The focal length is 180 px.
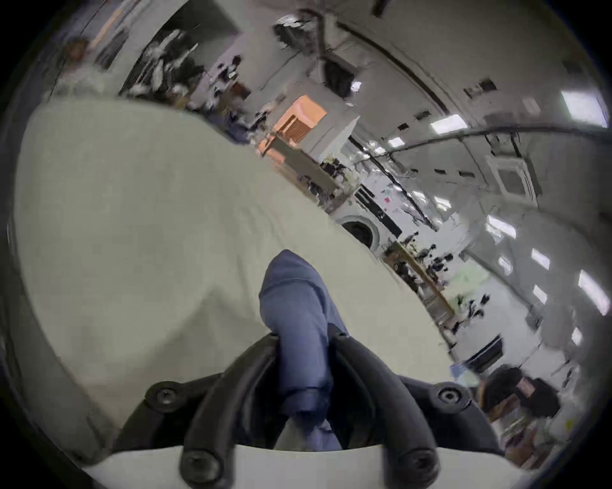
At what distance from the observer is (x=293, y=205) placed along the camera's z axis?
2.240 feet

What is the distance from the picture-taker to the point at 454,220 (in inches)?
211.75

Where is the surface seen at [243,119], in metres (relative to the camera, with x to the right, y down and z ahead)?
(-1.275, -2.536, 2.967)

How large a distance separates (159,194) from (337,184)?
1415 mm

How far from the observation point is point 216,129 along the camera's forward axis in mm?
724

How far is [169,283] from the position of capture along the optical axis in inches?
6.18

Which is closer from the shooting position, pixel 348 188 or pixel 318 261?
pixel 318 261

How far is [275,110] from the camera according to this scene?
5017 millimetres

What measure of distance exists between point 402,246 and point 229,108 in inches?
172.66

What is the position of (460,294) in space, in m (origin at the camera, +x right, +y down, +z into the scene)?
(4.158, 1.326, 3.615)

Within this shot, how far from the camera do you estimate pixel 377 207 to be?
1.424 meters

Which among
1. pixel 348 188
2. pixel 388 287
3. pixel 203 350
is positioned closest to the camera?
pixel 203 350

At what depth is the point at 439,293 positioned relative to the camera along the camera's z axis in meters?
1.639

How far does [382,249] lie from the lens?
5.150 ft

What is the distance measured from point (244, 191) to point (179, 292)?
0.346 metres

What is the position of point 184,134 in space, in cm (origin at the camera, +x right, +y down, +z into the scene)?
(-39.0, -35.4, 42.5)

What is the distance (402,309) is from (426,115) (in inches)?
302.50

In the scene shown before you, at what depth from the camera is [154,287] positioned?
0.140 metres

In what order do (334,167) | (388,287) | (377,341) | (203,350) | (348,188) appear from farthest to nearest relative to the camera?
(334,167)
(348,188)
(388,287)
(377,341)
(203,350)

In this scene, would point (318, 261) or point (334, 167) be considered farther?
point (334, 167)

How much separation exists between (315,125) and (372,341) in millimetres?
6594

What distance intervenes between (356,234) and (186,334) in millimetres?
1546

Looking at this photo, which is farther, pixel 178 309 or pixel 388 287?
pixel 388 287
